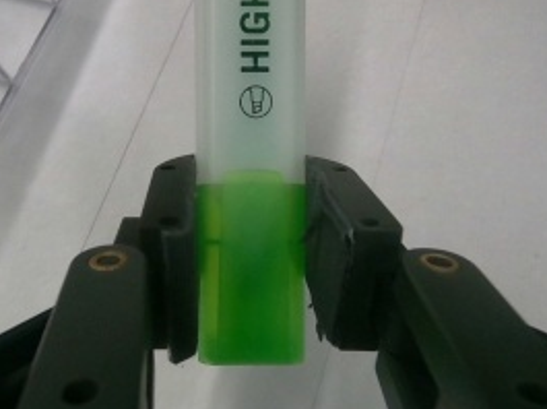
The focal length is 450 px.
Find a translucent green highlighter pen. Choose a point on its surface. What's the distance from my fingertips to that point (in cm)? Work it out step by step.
Where the fingertips would meet: at (238, 218), depth ≈ 10.8 cm
Translucent green highlighter pen: at (250, 176), depth ≈ 8.9 cm
Ahead = object depth − fingertip depth = 8.9 − 10.8 = -1.9 cm
Right of the fingertips ≈ 0.2 cm
Down from the fingertips ≈ -0.7 cm
Straight-line distance = √(ahead² + right² + down²) = √((-1.9)² + 0.2² + (-0.7)²) = 2.0 cm
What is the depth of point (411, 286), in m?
0.073
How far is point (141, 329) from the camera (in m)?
0.063
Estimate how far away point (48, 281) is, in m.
0.160
